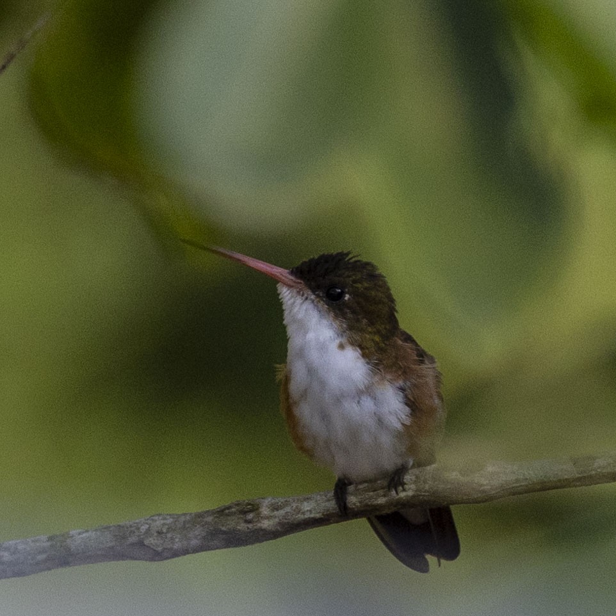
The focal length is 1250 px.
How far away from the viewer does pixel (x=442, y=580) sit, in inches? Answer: Estimated at 8.6 in.
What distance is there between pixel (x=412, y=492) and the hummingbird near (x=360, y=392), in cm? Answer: Roughly 2.4 cm.
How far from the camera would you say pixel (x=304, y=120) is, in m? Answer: 0.213 m from the camera.
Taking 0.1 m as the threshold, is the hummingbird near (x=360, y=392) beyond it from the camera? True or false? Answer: true
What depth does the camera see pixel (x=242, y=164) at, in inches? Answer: It's 8.3 in away.
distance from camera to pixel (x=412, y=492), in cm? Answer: That's 21.7 cm.
